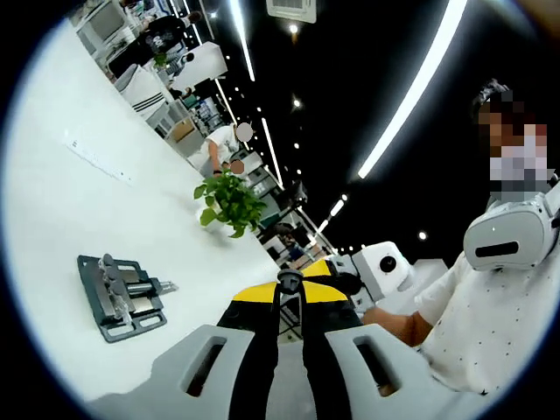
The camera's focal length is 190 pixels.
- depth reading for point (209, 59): 3.99 m
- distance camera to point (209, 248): 0.69 m
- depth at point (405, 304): 1.81 m
